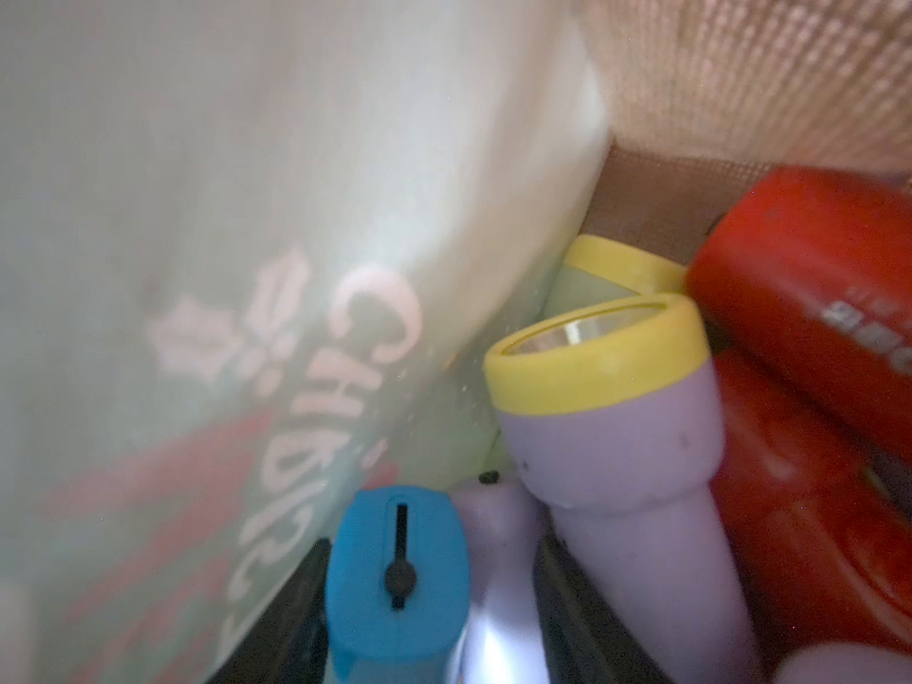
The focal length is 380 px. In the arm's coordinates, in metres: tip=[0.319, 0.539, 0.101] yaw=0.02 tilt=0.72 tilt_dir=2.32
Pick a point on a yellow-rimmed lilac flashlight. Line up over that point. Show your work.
Yellow-rimmed lilac flashlight: pixel (616, 438)
Spot straight below the gripper: (438, 560)
Error right in the picture ≈ 0.041 m
Error up in the picture ≈ 0.033 m
Picture right, in the arm's axes = (cos(yaw), sin(yaw)) = (cos(0.02), sin(0.02)) = (1.000, 0.020)
Picture up, in the arm's axes = (-sin(yaw), cos(yaw)) = (-0.020, 1.000)
Move = error right * picture right + error up * picture up = 0.041 * (1.000, 0.020) + 0.033 * (-0.020, 1.000) = (0.040, 0.034) m
Target = tip + move = (0.319, 0.539) + (0.040, 0.034) = (0.359, 0.573) m
Distance to move = sqrt(0.040^2 + 0.034^2) = 0.052 m
Lined up already (within 0.02 m)? 0.052 >= 0.02, so no
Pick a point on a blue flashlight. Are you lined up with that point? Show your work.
Blue flashlight: pixel (395, 563)
Spot straight below the gripper: (438, 560)
Error right in the picture ≈ 0.000 m
Error up in the picture ≈ 0.007 m
Picture right, in the arm's axes = (cos(yaw), sin(yaw)) = (cos(0.02), sin(0.02)) = (1.000, 0.020)
Picture up, in the arm's axes = (-sin(yaw), cos(yaw)) = (-0.020, 1.000)
Move = error right * picture right + error up * picture up = 0.000 * (1.000, 0.020) + 0.007 * (-0.020, 1.000) = (0.000, 0.007) m
Target = tip + move = (0.319, 0.539) + (0.000, 0.007) = (0.319, 0.546) m
Distance to move = sqrt(0.000^2 + 0.007^2) = 0.007 m
Lined up (within 0.02 m)? 0.007 < 0.02, so yes
